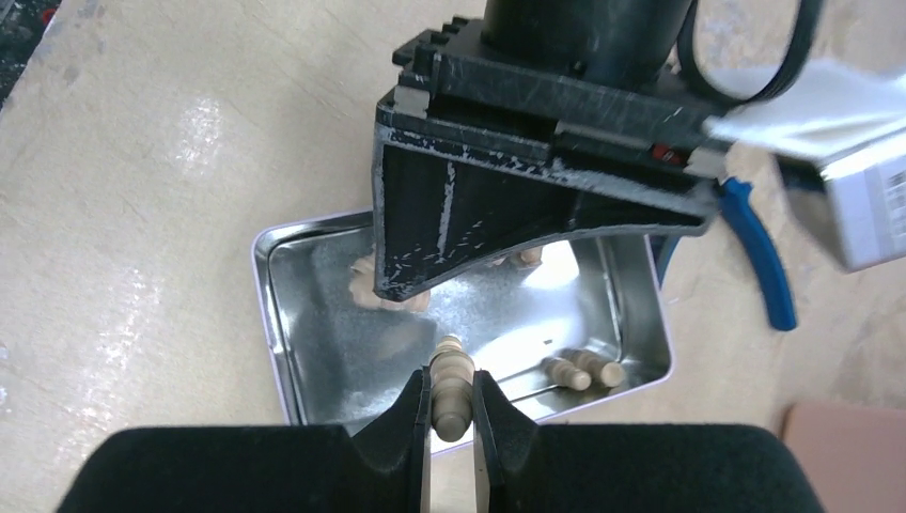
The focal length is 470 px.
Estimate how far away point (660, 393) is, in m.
0.29
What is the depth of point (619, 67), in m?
0.12
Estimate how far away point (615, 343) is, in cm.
28.0
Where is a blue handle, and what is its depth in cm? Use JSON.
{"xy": [737, 213], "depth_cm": 30.1}
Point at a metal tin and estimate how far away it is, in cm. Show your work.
Pixel: (520, 314)
Opposite edges: (264, 329), (659, 300)
Apparent size = sqrt((659 - 264)^2 + (329 - 300)^2) = 396 px
Physical size ≈ 20.6 cm
Depth = focal length * physical size / apparent size = 470 * 20.6 / 396 = 24.4 cm
